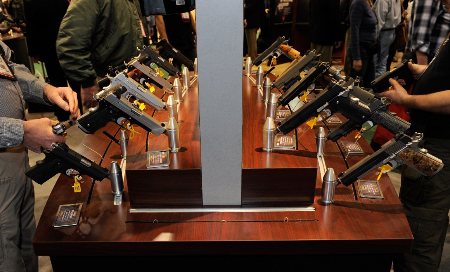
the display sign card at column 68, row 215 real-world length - 0.08 m
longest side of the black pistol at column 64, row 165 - 0.19 m
